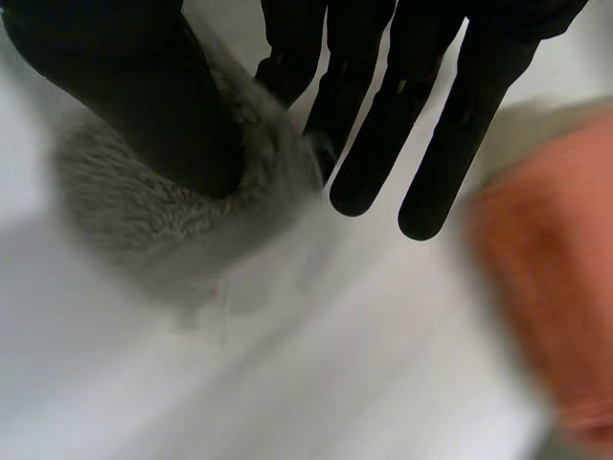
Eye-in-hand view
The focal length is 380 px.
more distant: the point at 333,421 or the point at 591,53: The point at 591,53.
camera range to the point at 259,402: 21.7 centimeters.
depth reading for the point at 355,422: 24.6 centimeters.
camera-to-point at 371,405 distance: 25.3 centimeters.
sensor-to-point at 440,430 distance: 27.6 centimeters.
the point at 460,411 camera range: 28.7 centimeters.
